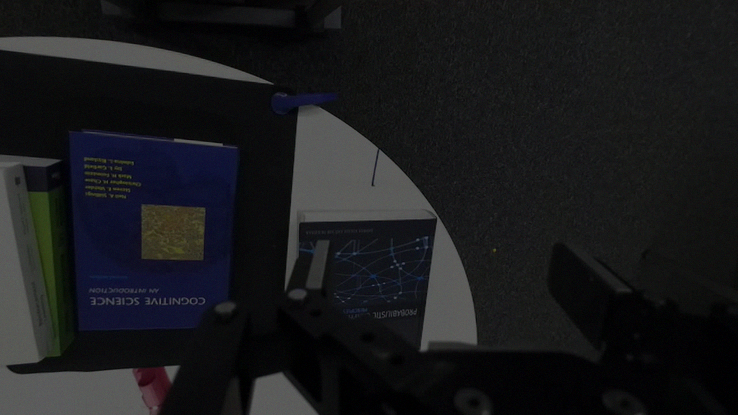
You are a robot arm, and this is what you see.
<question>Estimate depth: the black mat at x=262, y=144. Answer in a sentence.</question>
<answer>The camera is 0.54 metres from the black mat at x=262, y=144.</answer>
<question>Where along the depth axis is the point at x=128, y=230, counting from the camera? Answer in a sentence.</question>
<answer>Its depth is about 0.50 metres.</answer>
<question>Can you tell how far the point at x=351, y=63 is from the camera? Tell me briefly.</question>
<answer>Maybe 1.25 metres.</answer>
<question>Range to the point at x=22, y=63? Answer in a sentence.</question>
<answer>I'd say 0.45 metres.</answer>
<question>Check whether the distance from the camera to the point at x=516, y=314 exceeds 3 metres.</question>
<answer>No</answer>
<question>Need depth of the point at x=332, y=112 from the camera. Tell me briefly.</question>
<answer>Maybe 1.28 metres.</answer>
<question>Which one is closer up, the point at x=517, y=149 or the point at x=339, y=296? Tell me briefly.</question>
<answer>The point at x=339, y=296, by the look of it.</answer>
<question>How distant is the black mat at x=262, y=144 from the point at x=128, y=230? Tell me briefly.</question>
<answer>Straight line: 0.20 metres.</answer>
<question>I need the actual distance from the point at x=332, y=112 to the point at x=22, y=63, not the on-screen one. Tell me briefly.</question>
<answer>0.89 metres</answer>
